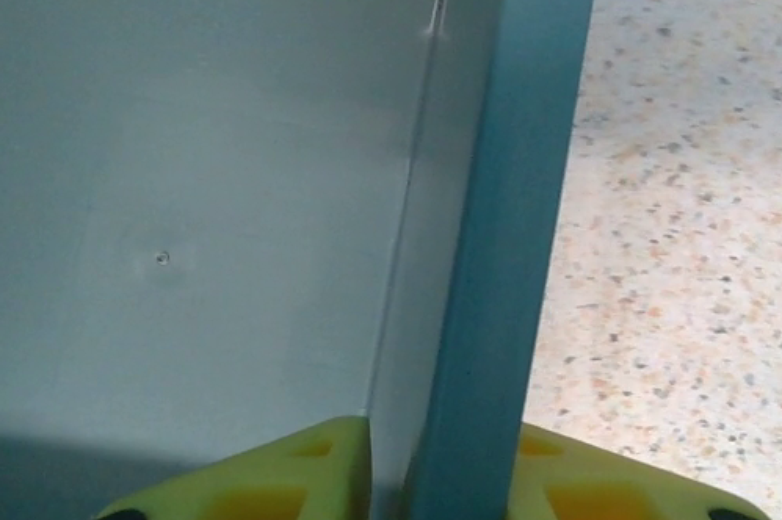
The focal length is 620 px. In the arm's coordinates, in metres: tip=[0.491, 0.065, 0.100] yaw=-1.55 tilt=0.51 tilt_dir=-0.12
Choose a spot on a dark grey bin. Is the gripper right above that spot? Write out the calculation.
Dark grey bin: at (190, 198)
Where the gripper would land: (422, 445)
Gap right in the picture ≈ -0.057 m
Gap up in the picture ≈ 0.044 m
Picture right, in the arm's axes = (cos(yaw), sin(yaw)) = (cos(-1.55), sin(-1.55)) = (0.021, -1.000)
Picture up, in the arm's axes = (-sin(yaw), cos(yaw)) = (1.000, 0.021)
Move = gap right * picture right + gap up * picture up = -0.057 * (0.021, -1.000) + 0.044 * (1.000, 0.021) = (0.043, 0.058) m
Goal = tip + move = (0.491, 0.065) + (0.043, 0.058) = (0.534, 0.123) m
Distance to move = sqrt(0.043^2 + 0.058^2) = 0.072 m
Lined up (within 0.02 m)? 0.072 >= 0.02, so no
